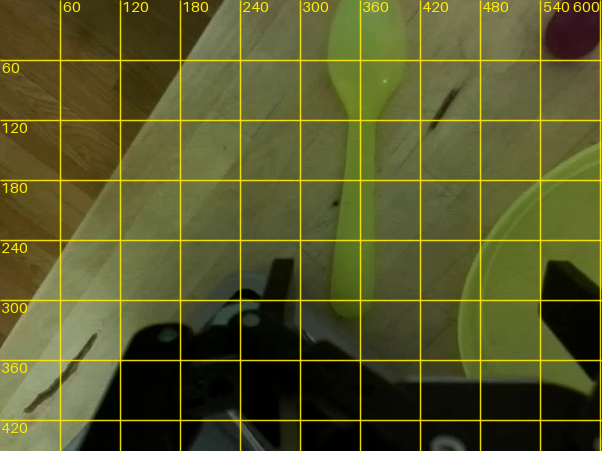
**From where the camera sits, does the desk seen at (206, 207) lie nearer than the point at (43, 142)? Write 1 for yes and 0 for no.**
1

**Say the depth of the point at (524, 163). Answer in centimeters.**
about 20.7 centimetres

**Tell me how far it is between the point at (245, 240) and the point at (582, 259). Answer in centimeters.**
about 16.8 centimetres

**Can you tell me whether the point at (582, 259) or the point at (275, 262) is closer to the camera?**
the point at (275, 262)

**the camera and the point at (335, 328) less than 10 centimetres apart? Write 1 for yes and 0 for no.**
0

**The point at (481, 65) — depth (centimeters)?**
about 19.6 centimetres

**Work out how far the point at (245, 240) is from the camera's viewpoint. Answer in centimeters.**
about 24.0 centimetres

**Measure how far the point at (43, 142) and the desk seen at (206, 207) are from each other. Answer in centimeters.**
about 119.7 centimetres

